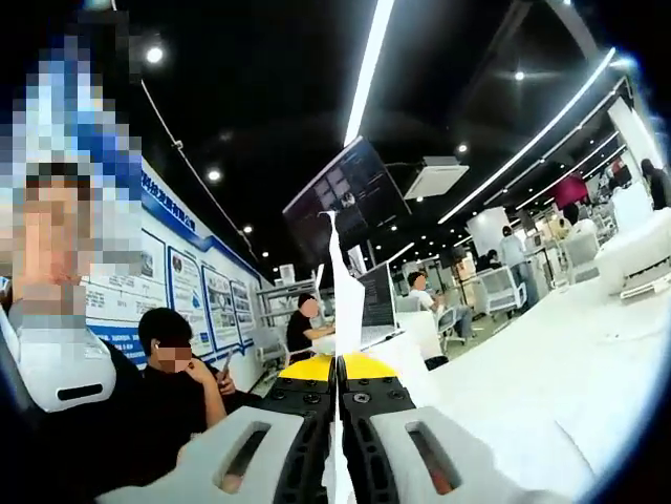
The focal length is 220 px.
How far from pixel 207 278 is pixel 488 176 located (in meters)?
5.132

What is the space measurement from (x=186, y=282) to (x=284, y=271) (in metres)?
2.775

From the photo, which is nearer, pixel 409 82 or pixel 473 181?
pixel 409 82

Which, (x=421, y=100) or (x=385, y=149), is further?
(x=385, y=149)

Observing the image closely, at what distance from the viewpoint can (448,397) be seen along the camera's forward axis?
0.364m

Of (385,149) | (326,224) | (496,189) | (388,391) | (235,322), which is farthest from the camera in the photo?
(496,189)

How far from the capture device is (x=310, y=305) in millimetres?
2555

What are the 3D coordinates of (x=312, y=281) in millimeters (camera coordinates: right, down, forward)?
(-475, 556, 4538)

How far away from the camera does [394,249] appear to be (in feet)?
17.641

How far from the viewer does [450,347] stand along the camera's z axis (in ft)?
8.638

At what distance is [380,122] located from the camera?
221.9 cm

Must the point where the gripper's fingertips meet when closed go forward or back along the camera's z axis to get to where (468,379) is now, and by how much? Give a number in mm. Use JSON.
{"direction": "forward", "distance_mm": 277}

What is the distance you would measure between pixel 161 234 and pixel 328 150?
2.134 metres

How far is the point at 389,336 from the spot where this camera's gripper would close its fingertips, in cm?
57.7

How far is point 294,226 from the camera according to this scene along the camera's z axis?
1.080 metres

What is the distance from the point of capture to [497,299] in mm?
2132

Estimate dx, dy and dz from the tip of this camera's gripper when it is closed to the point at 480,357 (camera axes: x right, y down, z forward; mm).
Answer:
(410, 243, 364)

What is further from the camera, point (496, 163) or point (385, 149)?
point (496, 163)

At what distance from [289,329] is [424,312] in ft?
4.991

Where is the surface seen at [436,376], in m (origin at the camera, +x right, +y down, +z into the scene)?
(0.281, 0.339, 0.505)

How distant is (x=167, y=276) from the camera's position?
1.554m

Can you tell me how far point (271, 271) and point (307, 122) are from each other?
171.18 inches

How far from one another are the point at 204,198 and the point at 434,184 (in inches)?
137.45

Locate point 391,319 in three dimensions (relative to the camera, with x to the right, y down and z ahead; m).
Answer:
(0.186, 0.216, 0.703)

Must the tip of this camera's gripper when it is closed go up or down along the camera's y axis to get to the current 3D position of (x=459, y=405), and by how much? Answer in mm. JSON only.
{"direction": "down", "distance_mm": 243}

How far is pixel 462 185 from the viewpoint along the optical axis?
3745 millimetres

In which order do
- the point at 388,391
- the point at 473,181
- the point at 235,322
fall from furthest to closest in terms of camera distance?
the point at 473,181 > the point at 235,322 > the point at 388,391
